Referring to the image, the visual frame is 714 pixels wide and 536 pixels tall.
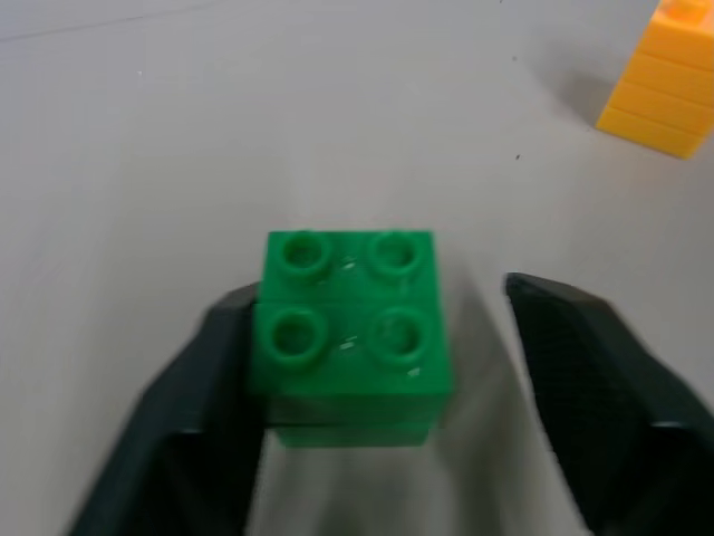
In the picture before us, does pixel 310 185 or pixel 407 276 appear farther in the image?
pixel 310 185

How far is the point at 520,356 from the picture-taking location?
0.331 ft

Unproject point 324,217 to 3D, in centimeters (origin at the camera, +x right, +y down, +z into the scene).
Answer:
(-0.9, -1.5, 12.6)

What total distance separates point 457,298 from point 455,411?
0.027m

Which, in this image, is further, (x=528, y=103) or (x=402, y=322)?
(x=528, y=103)

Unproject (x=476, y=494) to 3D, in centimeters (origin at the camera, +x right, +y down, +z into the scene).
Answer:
(2.4, 4.6, 8.9)

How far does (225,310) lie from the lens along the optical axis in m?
0.077

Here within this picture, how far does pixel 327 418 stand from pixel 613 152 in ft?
0.410

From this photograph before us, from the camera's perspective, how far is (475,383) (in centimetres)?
9.9

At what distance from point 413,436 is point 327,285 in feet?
0.118

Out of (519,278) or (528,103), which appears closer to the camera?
(519,278)

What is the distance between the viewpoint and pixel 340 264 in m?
0.080

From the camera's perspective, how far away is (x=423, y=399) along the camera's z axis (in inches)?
2.82

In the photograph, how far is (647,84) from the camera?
0.126 m

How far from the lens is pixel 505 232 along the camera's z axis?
0.121 metres

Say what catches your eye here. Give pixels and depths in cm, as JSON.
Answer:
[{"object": "green cube", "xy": [351, 335], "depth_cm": 7.4}]

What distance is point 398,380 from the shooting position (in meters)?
0.070
